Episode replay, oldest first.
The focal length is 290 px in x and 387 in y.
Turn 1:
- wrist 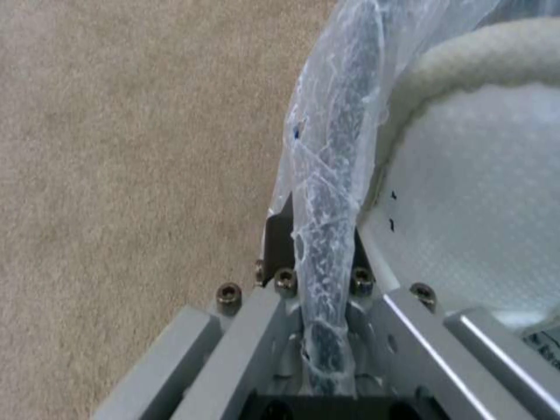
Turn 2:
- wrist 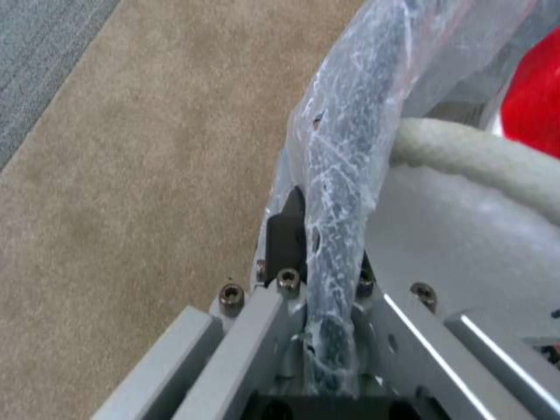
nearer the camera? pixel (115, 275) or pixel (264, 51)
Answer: Pixel (115, 275)
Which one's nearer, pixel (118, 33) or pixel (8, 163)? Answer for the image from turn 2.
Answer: Pixel (8, 163)
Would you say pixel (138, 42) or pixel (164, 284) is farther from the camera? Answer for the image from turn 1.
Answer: Pixel (138, 42)
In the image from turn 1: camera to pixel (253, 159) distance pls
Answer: 37.5 centimeters
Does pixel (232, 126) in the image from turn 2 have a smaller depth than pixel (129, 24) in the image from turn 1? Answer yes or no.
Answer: No
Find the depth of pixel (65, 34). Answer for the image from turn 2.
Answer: 57.4 centimeters
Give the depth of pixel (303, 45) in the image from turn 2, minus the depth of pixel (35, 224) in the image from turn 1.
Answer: 23.5 centimeters
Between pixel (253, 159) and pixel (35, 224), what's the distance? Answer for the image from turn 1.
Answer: 28.0 centimeters
